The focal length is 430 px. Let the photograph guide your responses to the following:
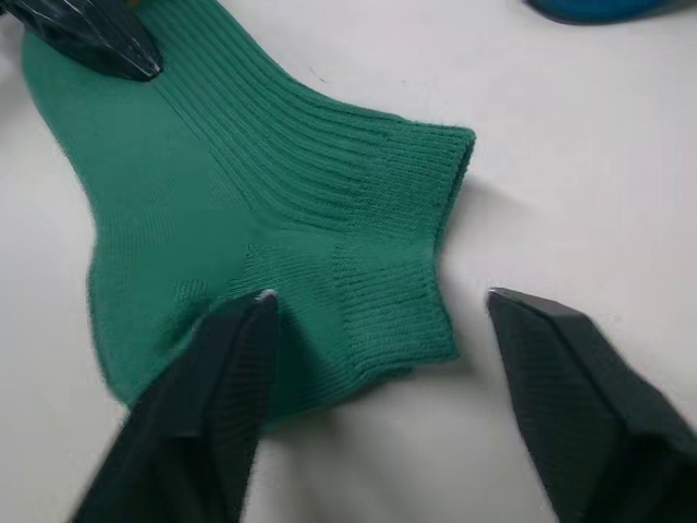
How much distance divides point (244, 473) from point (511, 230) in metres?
0.087

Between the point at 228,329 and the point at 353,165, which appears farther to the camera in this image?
the point at 353,165

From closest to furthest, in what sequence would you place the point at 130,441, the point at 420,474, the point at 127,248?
the point at 130,441, the point at 420,474, the point at 127,248

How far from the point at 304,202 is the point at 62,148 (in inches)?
4.55

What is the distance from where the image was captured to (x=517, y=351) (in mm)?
85

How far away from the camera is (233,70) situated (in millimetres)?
161

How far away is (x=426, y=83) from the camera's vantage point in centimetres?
14.8

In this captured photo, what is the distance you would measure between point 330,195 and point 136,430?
0.077 metres

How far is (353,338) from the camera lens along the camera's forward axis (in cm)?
10.0

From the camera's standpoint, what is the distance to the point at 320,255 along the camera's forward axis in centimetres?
11.1

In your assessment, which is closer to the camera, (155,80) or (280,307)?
(280,307)

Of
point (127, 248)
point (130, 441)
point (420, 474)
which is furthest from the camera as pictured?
point (127, 248)

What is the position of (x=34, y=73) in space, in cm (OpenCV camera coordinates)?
(-13.4, -7.9, 18.0)

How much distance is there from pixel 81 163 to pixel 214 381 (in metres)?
0.139

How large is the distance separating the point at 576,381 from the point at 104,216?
144 millimetres

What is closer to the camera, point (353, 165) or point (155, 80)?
point (353, 165)

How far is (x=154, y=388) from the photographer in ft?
0.211

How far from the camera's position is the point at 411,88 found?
0.148 m

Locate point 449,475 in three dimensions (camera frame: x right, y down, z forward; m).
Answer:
(0.022, 0.048, 0.094)

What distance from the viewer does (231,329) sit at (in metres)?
0.075

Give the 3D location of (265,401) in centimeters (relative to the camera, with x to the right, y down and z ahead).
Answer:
(-1.6, 2.7, 8.2)

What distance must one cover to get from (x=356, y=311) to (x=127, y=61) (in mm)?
137

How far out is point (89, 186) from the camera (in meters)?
0.153
